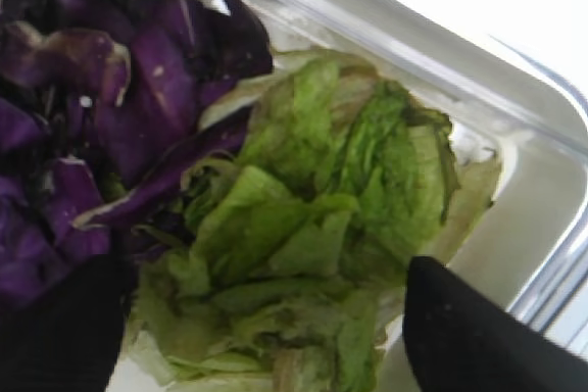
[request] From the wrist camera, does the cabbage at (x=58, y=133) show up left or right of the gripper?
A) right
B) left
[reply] B) left
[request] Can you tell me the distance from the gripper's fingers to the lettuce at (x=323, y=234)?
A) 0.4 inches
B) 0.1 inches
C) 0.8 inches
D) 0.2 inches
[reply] C) 0.8 inches
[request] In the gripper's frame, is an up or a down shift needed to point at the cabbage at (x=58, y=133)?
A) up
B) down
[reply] A) up
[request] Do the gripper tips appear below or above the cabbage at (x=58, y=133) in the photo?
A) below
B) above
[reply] A) below
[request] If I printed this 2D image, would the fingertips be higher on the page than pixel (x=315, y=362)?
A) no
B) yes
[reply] B) yes
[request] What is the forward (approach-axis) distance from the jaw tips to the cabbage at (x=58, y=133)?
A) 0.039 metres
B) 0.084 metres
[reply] A) 0.039 metres
